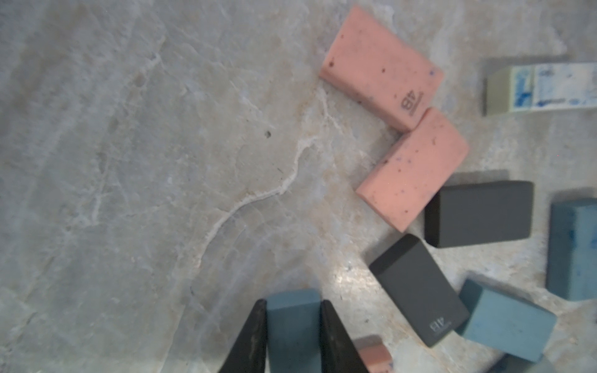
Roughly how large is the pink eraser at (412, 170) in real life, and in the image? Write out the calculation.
True size ~ 4.4 cm
Endpoints: (377, 213), (452, 125)
Size in the image = sqrt((452 - 377)**2 + (213 - 125)**2) = 116 px
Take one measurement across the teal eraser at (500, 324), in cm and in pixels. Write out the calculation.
True size ~ 2.5 cm
Endpoints: (492, 347), (512, 296)
Size in the image = sqrt((512 - 492)**2 + (347 - 296)**2) = 55 px
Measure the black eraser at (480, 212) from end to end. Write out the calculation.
True size ~ 4.6 cm
Endpoints: (424, 218), (532, 208)
Size in the image = sqrt((532 - 424)**2 + (218 - 208)**2) = 108 px
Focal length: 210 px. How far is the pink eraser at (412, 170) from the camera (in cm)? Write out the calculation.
Distance = focal length * true size / size in the image = 210 * 4.4 / 116 = 8.0 cm
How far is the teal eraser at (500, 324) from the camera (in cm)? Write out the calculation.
Distance = focal length * true size / size in the image = 210 * 2.5 / 55 = 9.5 cm
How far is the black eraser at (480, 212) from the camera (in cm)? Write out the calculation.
Distance = focal length * true size / size in the image = 210 * 4.6 / 108 = 8.9 cm
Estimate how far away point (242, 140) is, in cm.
8.7
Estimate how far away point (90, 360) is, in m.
0.09
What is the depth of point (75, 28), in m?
0.08
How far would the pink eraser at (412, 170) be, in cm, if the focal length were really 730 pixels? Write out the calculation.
Distance = focal length * true size / size in the image = 730 * 4.4 / 116 = 27.7 cm
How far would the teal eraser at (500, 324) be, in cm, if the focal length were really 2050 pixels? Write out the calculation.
Distance = focal length * true size / size in the image = 2050 * 2.5 / 55 = 93.2 cm
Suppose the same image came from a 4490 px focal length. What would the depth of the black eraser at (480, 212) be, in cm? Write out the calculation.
Distance = focal length * true size / size in the image = 4490 * 4.6 / 108 = 191.2 cm
